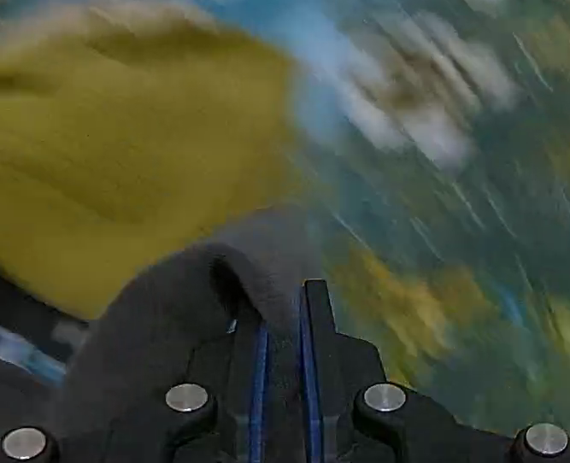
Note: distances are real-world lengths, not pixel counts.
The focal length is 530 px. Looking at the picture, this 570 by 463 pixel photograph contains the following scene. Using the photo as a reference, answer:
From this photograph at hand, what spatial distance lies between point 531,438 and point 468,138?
1.266 feet

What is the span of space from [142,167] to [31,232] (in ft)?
0.339

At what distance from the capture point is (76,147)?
37.8 centimetres

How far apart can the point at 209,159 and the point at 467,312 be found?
228mm

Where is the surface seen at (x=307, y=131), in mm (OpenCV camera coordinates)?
(20, -89, 466)

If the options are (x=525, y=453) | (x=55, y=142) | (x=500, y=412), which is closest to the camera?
(x=525, y=453)

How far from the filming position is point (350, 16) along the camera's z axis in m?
0.538

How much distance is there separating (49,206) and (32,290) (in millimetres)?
67

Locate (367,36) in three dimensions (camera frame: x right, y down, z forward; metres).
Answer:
(0.086, -0.201, 0.513)

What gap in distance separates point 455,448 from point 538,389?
0.286 metres

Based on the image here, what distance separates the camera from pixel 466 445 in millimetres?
73

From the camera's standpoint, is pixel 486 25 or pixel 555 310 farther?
pixel 486 25

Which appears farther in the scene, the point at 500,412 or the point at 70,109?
the point at 70,109

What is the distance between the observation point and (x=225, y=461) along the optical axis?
7.5cm

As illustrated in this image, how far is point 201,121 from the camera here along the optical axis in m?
0.423

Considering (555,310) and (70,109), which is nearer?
(555,310)

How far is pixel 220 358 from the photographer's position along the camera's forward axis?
97 mm

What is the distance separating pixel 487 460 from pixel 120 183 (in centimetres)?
36.0

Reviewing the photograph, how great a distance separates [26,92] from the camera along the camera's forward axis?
1.272ft

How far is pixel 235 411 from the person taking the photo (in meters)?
0.083

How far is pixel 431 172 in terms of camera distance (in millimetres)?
414

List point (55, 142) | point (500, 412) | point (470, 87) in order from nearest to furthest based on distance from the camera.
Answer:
point (500, 412) < point (55, 142) < point (470, 87)

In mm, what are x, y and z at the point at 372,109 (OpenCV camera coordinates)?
(80, -109, 463)
